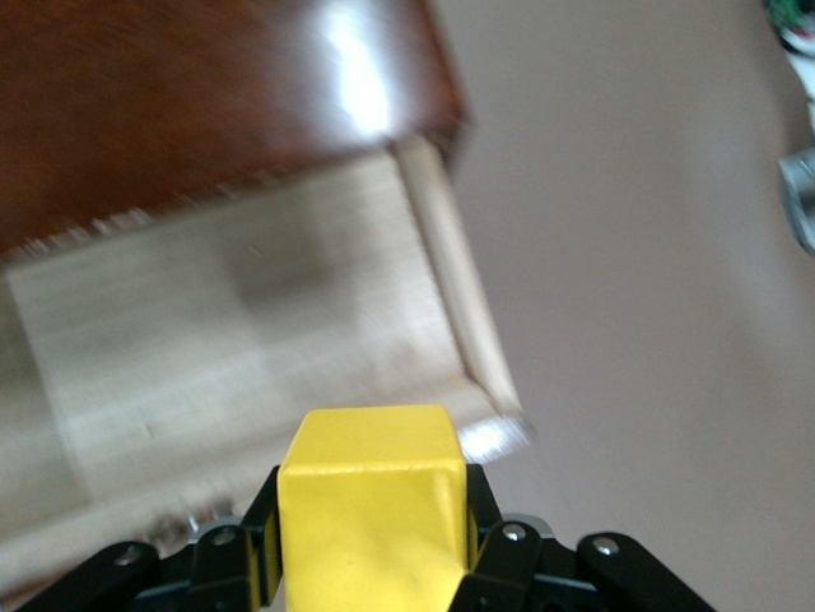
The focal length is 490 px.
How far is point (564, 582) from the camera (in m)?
0.103
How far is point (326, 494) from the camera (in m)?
0.128
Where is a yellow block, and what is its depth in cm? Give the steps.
Position in the image: (372, 478)
Edge pixels: (280, 509), (465, 509)
Apparent size = 465 - 280 = 185 px
Actual size ≈ 4.9 cm
Distance = focal length * actual size / apparent size = 490 * 4.9 / 185 = 13.0 cm
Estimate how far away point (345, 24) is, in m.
0.205
